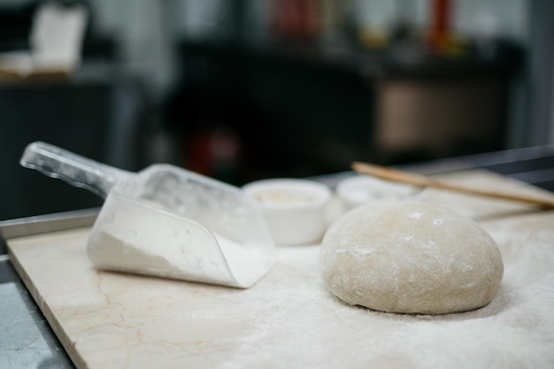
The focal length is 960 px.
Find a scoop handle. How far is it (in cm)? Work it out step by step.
Location: (73, 168)
Endpoints: (23, 152), (129, 177)
Size in the image = √((129 - 23)² + (177 - 152)²) = 109 px
Actual size ≈ 11.8 cm
Distance = focal length × actual size / size in the image = 960 × 11.8 / 109 = 103.9 cm
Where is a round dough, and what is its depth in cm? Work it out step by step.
Location: (411, 259)
Endpoints: (322, 250), (503, 268)
Size in the image = √((503 - 322)² + (268 - 250)²) = 182 px
Actual size ≈ 17.7 cm
Distance = focal length × actual size / size in the image = 960 × 17.7 / 182 = 93.4 cm
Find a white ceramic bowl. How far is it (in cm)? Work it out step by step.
Location: (292, 209)
Endpoints: (249, 183), (326, 228)
Size in the image = √((326 - 249)² + (228 - 183)²) = 89 px
Actual size ≈ 10.3 cm
Distance = focal length × actual size / size in the image = 960 × 10.3 / 89 = 111.1 cm
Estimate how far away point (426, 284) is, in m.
0.918
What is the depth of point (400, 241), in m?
0.940
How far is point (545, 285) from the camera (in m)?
0.985
